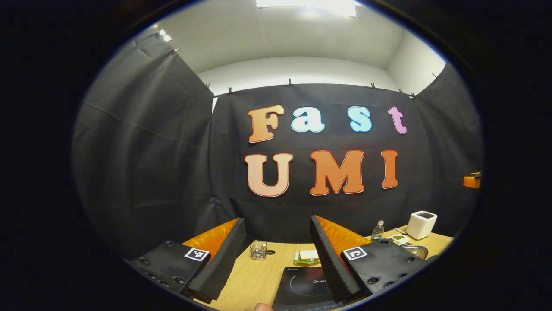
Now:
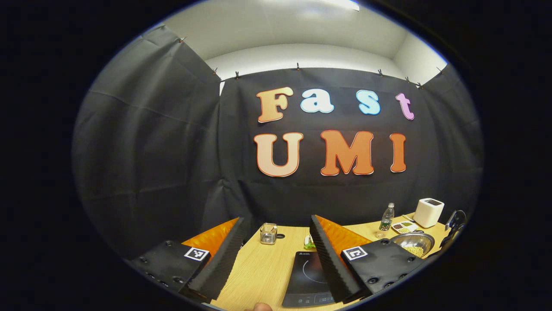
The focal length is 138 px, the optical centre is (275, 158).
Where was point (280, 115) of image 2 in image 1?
[271, 135]
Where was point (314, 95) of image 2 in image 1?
[305, 113]
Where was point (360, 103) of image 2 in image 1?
[351, 121]
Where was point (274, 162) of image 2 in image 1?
[264, 182]
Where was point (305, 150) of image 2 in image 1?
[295, 170]
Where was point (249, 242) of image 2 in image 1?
[241, 257]
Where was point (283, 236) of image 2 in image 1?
[274, 252]
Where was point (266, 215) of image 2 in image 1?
[257, 233]
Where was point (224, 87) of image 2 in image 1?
[217, 103]
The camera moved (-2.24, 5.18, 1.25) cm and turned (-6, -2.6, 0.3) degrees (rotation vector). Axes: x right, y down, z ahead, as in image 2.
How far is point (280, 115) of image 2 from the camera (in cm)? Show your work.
Same point in image 1: (271, 135)
Lens distortion: too large to triangulate
Estimated depth ≈ 89.0 cm
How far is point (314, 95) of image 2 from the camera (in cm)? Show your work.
Same point in image 1: (305, 113)
Lens distortion: too large to triangulate
Estimated depth ≈ 84.8 cm
